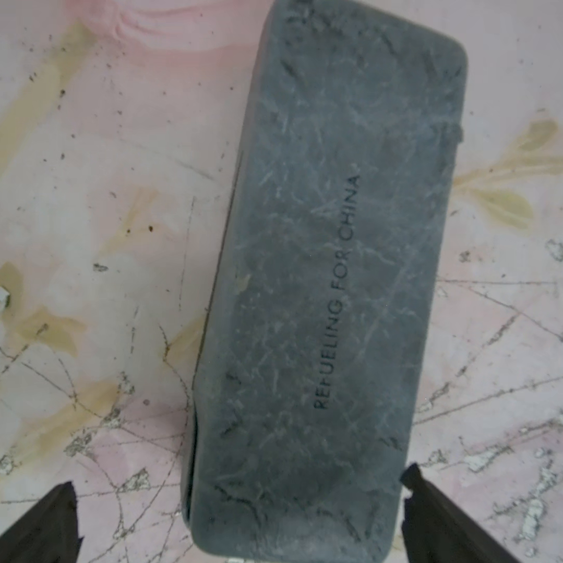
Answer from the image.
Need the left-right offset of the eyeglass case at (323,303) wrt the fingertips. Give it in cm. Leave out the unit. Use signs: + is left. -2.4
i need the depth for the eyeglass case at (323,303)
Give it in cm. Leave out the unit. 10.5
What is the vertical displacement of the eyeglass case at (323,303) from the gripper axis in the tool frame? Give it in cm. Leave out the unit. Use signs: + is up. 4.1
